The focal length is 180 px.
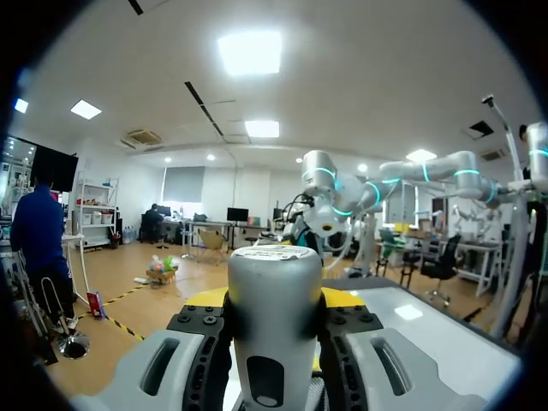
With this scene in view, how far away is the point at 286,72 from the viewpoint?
63.41 inches

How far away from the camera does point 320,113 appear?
2453 millimetres

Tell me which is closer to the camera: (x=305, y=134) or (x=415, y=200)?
(x=305, y=134)

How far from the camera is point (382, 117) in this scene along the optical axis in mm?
2227

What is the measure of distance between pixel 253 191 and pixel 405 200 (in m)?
4.334

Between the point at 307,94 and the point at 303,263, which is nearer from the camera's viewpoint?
the point at 303,263

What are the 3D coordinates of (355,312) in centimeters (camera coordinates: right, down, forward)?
(3.7, 4.7, 7.1)

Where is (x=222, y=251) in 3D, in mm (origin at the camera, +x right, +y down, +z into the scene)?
(-1383, 963, 4246)

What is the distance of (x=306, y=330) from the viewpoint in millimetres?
75

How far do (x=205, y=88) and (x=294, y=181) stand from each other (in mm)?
3798

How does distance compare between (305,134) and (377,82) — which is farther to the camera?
(305,134)

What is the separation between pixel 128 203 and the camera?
147.03 inches

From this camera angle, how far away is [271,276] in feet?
0.236

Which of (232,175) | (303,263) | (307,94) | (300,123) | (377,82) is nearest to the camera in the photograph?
(303,263)

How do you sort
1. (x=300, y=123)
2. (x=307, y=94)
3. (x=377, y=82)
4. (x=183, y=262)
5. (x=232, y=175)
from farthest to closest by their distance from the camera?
(x=232, y=175) > (x=183, y=262) > (x=300, y=123) > (x=307, y=94) > (x=377, y=82)

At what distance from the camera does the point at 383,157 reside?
3739 mm

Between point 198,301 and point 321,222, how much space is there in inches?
13.91

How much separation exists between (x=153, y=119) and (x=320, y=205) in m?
3.466

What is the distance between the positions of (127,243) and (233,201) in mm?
3370

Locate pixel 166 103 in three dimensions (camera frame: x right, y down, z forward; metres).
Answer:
(-1.698, -1.656, 1.992)

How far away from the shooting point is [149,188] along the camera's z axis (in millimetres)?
4502

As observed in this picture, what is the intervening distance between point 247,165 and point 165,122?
287.1 centimetres

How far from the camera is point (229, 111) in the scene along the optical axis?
2496mm
